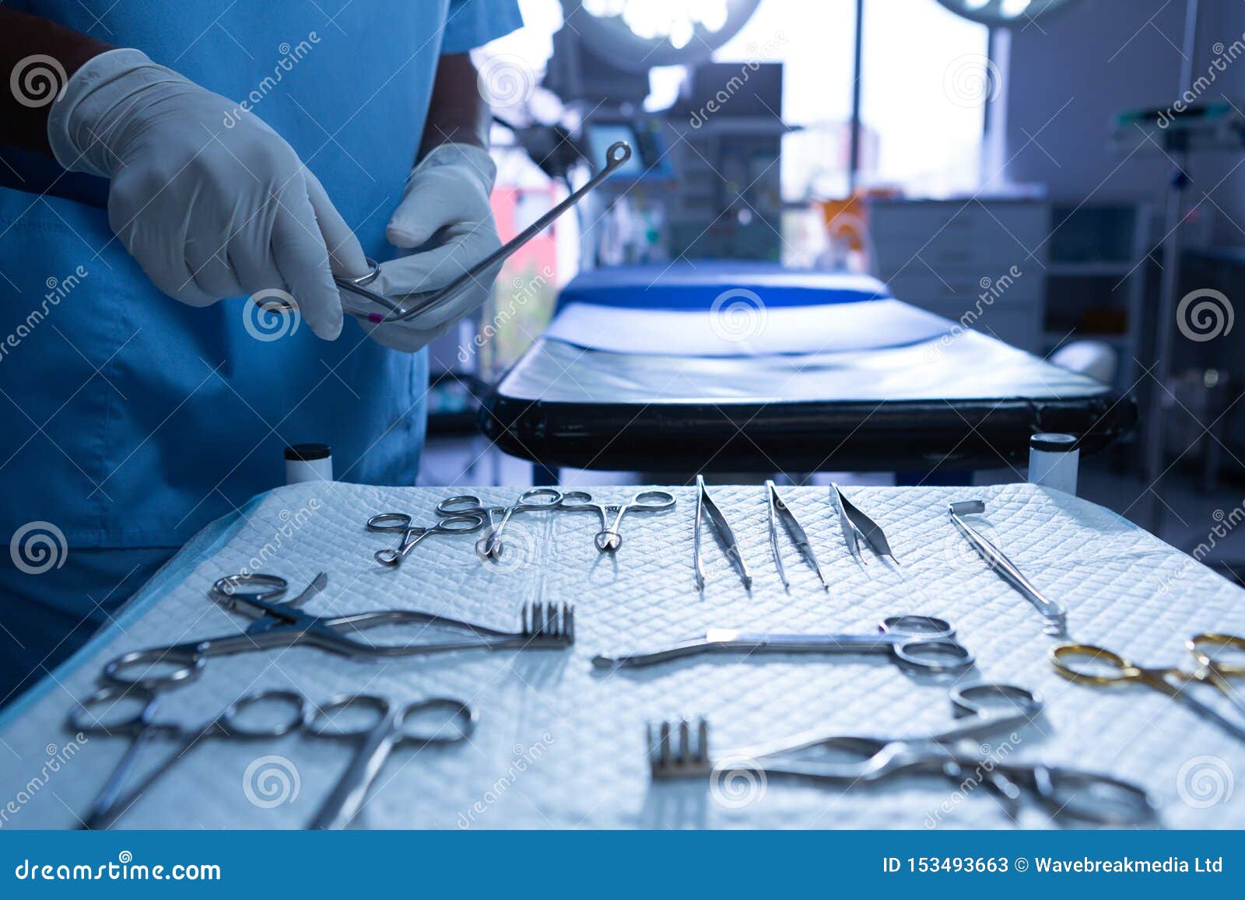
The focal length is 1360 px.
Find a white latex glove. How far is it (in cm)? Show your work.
Pixel: (202, 190)
Edge pixels: (70, 82), (341, 314)
Apparent size = sqrt((341 - 70)^2 + (314 - 82)^2) = 357 px
Physical size: about 19.0 cm
Distance from the camera = focal length * physical size / apparent size = 1360 * 19.0 / 357 = 72.4 cm
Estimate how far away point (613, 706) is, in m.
0.54
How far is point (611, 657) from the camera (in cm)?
56.9
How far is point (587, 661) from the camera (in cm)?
57.0
